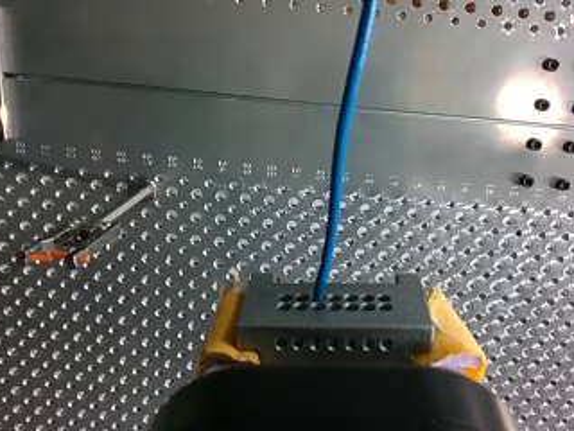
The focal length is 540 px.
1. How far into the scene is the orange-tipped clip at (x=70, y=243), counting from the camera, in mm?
313 millimeters
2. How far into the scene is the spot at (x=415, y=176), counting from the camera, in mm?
435 millimeters
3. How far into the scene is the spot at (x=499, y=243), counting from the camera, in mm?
447 millimeters
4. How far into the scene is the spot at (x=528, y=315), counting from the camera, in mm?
462 millimeters
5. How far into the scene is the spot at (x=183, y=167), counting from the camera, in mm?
445 millimeters
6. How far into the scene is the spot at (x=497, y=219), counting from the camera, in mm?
440 millimeters
